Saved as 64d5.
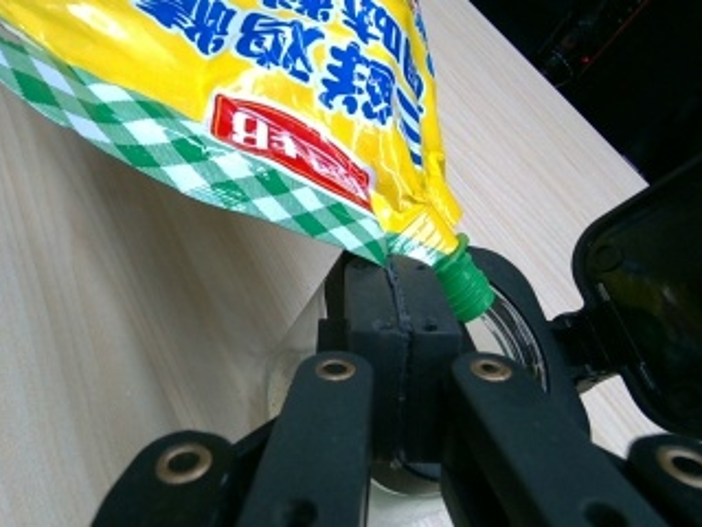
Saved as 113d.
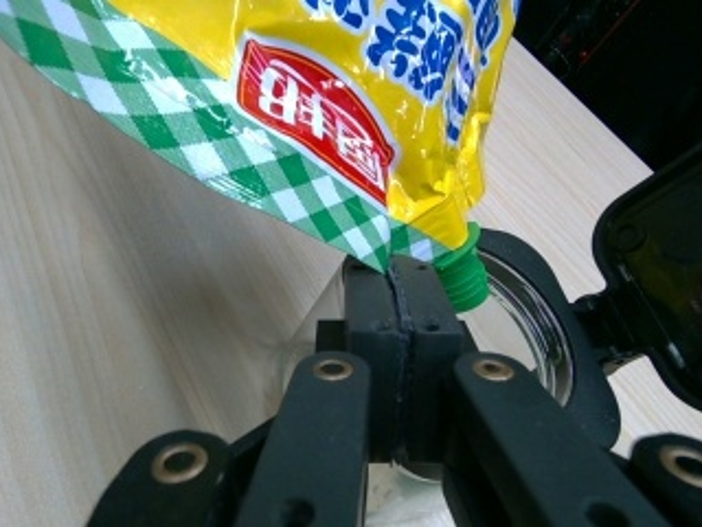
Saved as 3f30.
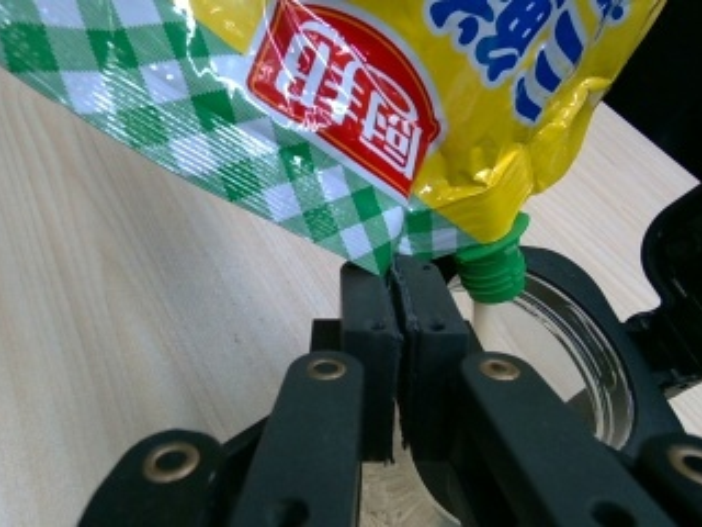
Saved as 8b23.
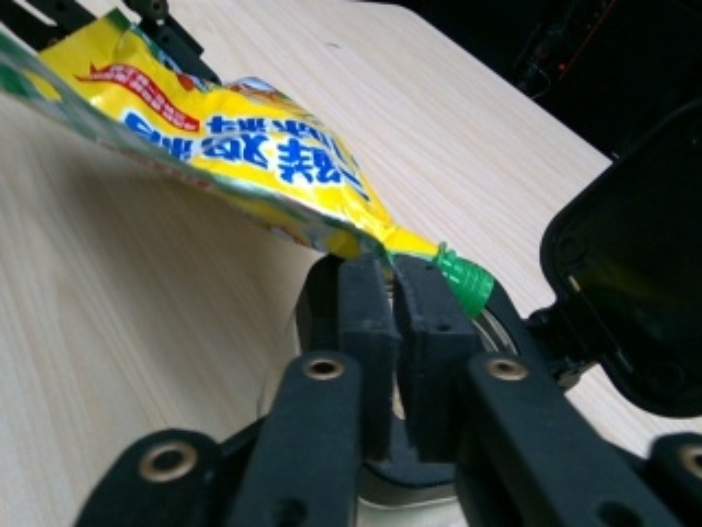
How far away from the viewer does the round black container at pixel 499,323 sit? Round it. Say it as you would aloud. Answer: six inches
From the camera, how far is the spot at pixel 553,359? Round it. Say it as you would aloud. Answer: six inches
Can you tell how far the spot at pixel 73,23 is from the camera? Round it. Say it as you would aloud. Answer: seven inches
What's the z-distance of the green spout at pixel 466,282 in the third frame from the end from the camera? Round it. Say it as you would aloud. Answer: five inches
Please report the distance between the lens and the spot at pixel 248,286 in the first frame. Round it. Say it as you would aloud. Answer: nine inches
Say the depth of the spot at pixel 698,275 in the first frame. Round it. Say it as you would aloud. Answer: five inches
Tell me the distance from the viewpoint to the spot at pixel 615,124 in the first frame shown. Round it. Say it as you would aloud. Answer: sixty-six inches
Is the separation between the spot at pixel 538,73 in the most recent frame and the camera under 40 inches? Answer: nope
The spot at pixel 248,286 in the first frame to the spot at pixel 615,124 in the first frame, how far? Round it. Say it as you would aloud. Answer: seventy-two inches
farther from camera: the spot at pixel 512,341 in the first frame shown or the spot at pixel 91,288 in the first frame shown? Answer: the spot at pixel 91,288 in the first frame shown
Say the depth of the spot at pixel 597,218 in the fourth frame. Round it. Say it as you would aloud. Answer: six inches
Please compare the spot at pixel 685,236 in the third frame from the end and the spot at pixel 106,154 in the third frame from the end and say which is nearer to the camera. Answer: the spot at pixel 685,236 in the third frame from the end
